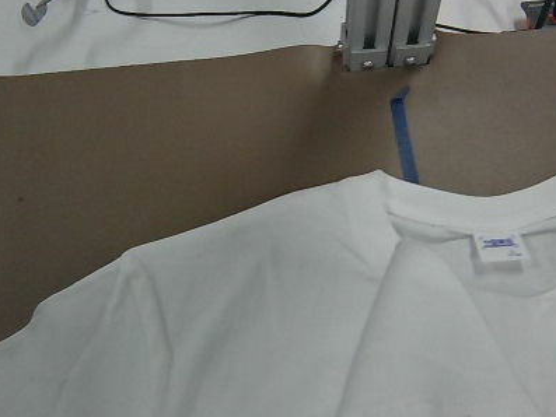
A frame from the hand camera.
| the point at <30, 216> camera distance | 453 millimeters |
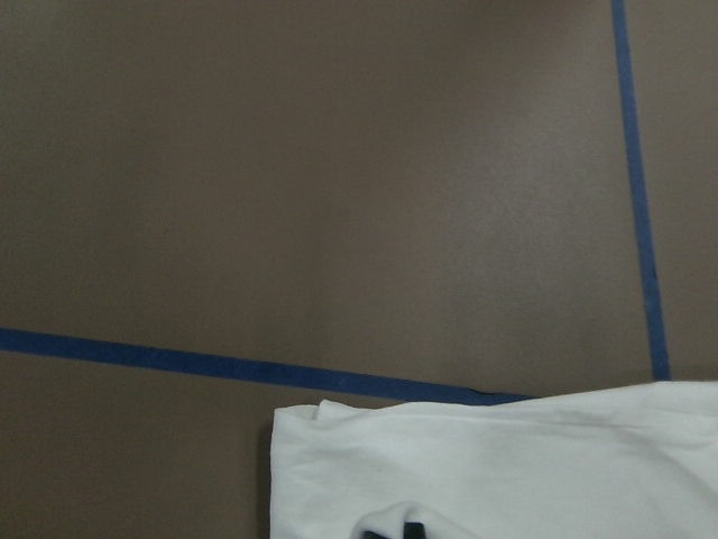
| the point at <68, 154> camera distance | 277 millimeters |
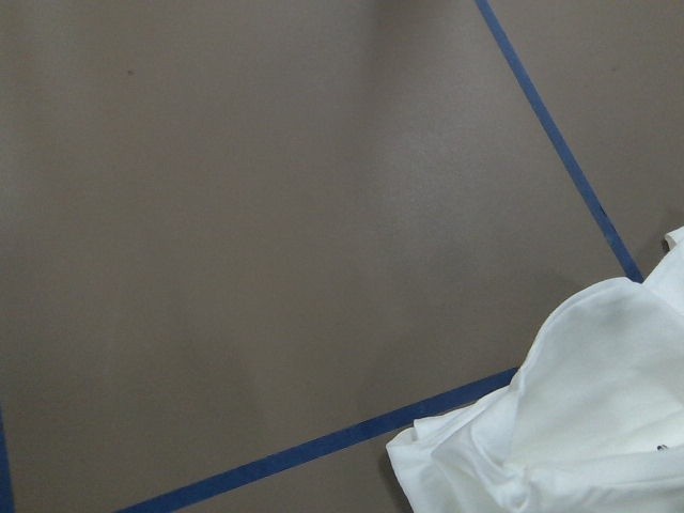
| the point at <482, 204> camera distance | 338 millimeters |
